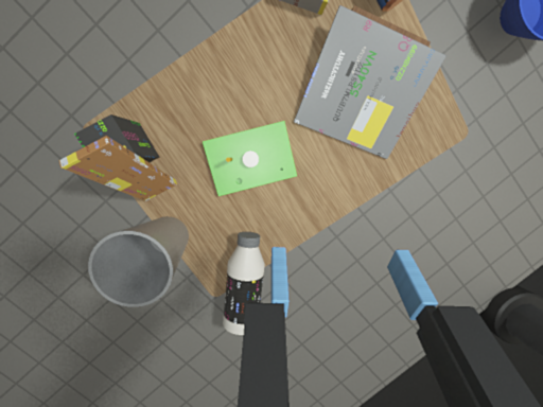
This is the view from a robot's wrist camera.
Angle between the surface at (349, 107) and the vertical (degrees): 76°
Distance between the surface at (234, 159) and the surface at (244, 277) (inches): 6.0in
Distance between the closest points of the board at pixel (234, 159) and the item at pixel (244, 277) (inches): 2.1in
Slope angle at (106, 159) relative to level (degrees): 63°
